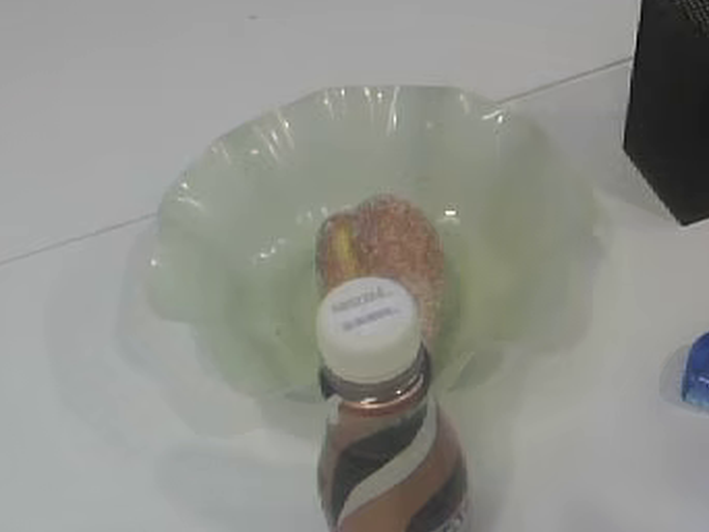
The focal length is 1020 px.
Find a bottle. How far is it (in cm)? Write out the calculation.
Position in the image: (390, 464)
Edges: (322, 450), (456, 440)
Span in pixels = sqrt((456 - 322)^2 + (450 - 440)^2) = 134 px
True span ≈ 4.8 cm
Distance from the camera = focal length * true span / span in pixels = 1020 * 4.8 / 134 = 36.5 cm
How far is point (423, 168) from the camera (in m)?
0.557
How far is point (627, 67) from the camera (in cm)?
62.0
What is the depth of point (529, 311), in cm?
48.0
